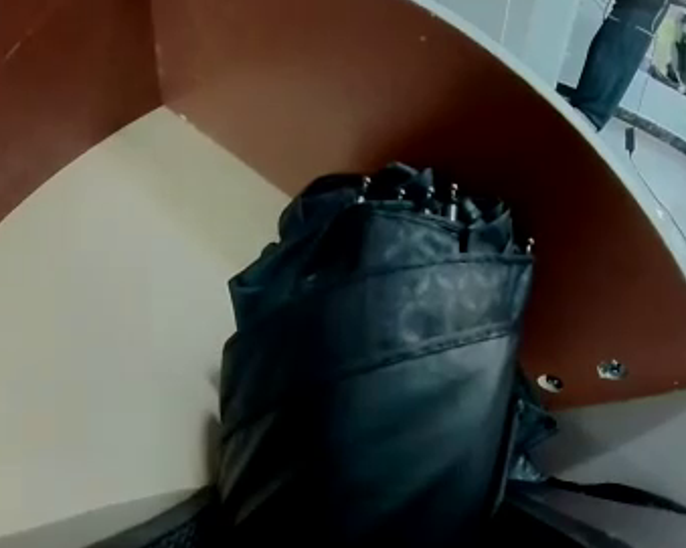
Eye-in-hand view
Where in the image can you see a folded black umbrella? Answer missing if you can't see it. (x=377, y=356)
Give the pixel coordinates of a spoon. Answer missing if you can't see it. missing
